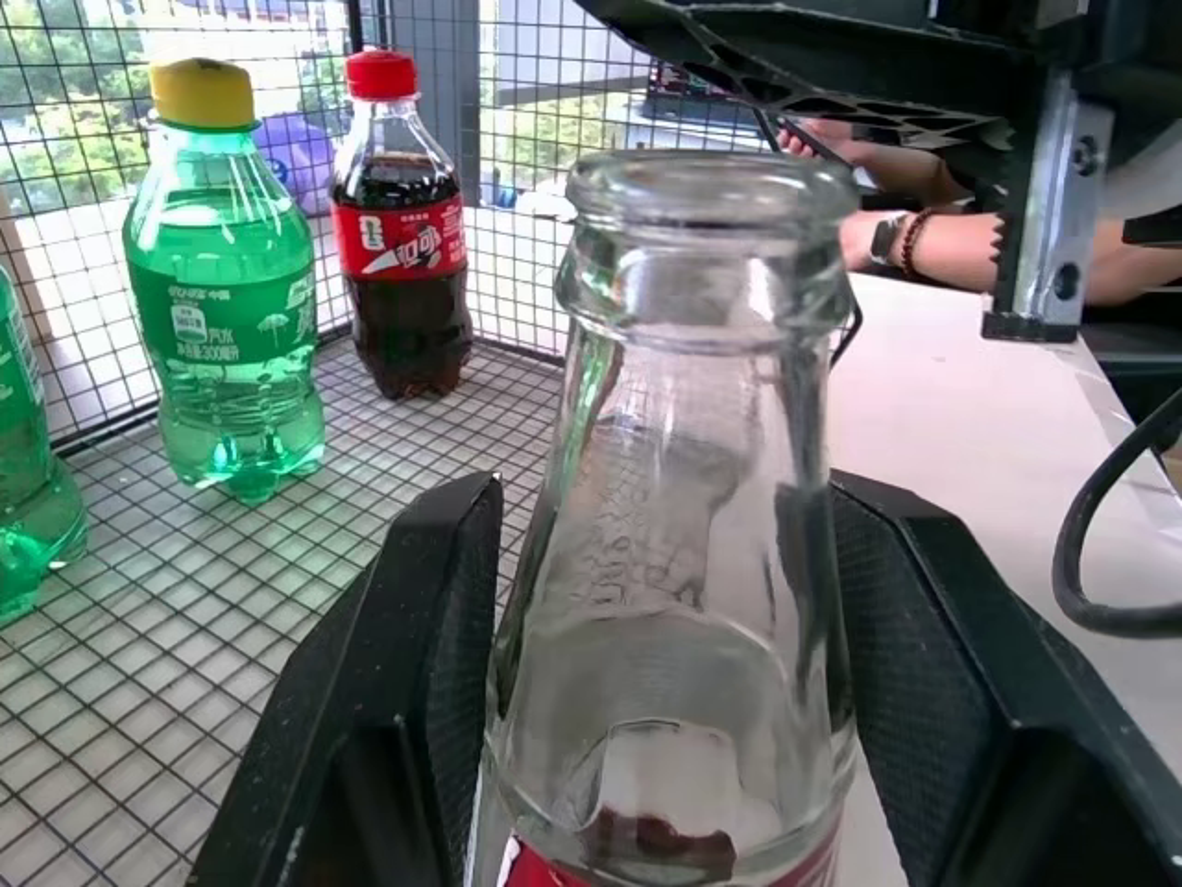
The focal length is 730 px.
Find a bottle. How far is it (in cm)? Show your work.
Location: (215, 235)
Edge pixels: (187, 60), (261, 501)
Apparent span = sqrt((261 - 187)^2 + (501 - 60)^2) = 447 px
Physical span: about 15.8 cm
Distance = focal length * physical span / apparent span = 730 * 15.8 / 447 = 25.8 cm
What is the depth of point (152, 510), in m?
0.285
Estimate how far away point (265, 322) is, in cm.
25.7
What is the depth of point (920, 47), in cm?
11.3
